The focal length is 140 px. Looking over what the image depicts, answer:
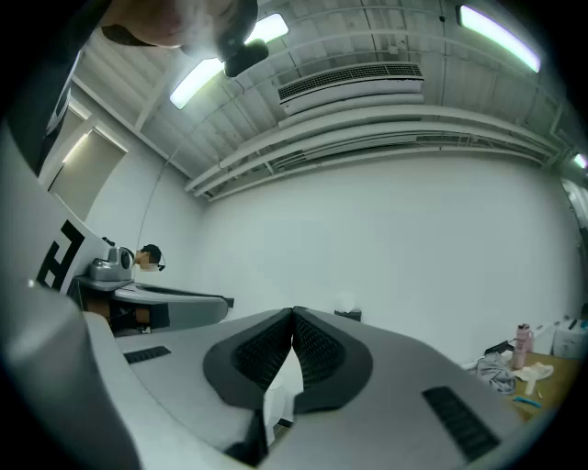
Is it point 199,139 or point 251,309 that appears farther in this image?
point 199,139

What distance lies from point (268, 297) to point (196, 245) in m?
1.55

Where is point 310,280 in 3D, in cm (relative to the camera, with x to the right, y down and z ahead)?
(11.7, 34.3, 100.8)

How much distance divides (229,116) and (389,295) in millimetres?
2283

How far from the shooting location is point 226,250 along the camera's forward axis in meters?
1.52

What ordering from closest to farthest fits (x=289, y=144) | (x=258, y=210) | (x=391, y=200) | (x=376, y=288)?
1. (x=376, y=288)
2. (x=391, y=200)
3. (x=289, y=144)
4. (x=258, y=210)

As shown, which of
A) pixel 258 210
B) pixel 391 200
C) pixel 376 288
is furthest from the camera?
pixel 258 210

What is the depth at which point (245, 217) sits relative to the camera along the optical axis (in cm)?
161.5

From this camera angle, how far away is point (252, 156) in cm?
151.6

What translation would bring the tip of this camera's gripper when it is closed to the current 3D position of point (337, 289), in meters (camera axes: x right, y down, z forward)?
(0.306, 0.327, 0.795)

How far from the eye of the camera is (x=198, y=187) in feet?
6.27

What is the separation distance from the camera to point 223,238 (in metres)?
1.63

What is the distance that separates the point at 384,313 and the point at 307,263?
645 millimetres

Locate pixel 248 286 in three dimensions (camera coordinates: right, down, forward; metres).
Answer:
(-0.421, 0.479, 1.195)

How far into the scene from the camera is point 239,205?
1783mm

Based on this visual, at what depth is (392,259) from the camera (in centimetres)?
83.2

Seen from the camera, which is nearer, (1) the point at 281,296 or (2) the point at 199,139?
(1) the point at 281,296

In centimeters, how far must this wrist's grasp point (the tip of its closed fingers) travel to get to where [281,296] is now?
103.3

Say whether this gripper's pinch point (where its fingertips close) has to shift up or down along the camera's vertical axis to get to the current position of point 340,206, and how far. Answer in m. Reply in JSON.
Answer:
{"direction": "up", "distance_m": 0.306}

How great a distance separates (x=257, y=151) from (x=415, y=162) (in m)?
1.66

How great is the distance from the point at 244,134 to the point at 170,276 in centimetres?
211.8

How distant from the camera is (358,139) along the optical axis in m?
1.16

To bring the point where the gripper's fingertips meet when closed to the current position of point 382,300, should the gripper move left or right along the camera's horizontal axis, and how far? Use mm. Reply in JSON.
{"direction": "right", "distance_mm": 575}

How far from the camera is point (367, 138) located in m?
1.13

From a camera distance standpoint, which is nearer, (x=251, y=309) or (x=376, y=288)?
(x=376, y=288)

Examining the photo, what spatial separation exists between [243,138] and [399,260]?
205.3 cm

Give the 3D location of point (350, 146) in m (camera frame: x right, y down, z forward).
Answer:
(0.583, -0.922, 1.242)
